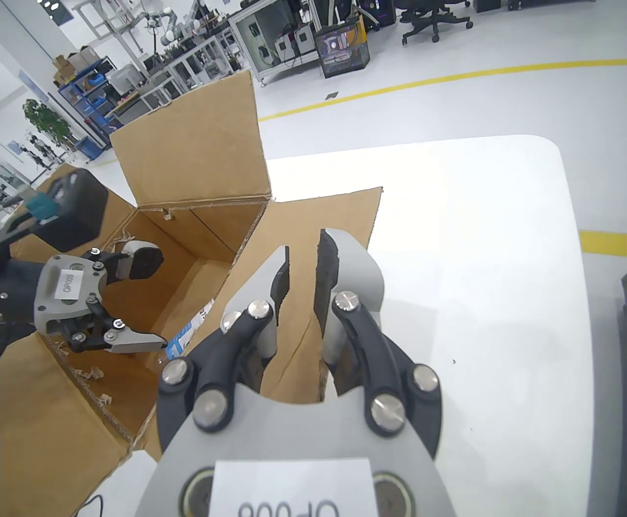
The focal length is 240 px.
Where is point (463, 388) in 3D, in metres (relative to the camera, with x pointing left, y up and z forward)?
(-0.156, -0.137, 0.221)

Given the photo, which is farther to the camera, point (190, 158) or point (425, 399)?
point (190, 158)

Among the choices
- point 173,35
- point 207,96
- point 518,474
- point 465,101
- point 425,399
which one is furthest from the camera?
point 173,35

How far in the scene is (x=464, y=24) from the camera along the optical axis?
2.05 meters

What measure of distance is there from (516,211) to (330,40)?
2838mm

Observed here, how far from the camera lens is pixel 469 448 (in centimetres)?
19.4

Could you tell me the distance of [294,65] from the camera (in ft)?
9.29

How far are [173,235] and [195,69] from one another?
5200mm

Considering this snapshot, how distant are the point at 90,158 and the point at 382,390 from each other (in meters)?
6.79

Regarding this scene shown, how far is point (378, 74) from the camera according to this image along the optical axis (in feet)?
6.82

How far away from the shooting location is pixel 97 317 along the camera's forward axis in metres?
0.21

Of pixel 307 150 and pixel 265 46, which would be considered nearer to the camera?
pixel 307 150

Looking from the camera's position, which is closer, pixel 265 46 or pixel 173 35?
pixel 265 46

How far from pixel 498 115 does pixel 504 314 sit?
158.5 cm

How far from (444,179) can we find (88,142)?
6662 millimetres

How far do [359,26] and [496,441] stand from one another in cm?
300.1

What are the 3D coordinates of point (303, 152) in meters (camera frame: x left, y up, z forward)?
(0.017, 0.755, 1.806)

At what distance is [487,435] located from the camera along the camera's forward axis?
194 millimetres

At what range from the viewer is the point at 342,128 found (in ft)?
5.86

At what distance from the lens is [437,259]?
306 millimetres

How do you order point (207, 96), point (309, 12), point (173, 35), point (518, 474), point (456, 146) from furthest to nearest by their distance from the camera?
1. point (173, 35)
2. point (309, 12)
3. point (456, 146)
4. point (207, 96)
5. point (518, 474)

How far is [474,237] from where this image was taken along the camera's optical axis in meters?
0.30

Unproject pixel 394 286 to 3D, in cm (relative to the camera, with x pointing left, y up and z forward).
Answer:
(-11.8, -4.8, 31.0)
